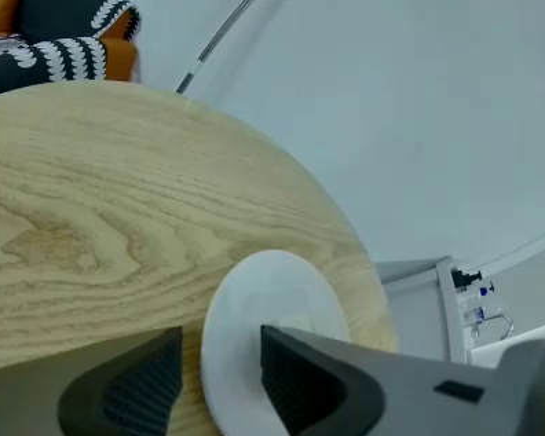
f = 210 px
Distance of the round table seen at 35,222 from camera < 4 centimeters? Answer in JSON.
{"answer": false}
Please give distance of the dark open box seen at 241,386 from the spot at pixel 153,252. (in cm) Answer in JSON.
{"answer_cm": null}
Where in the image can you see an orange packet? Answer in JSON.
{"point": null}
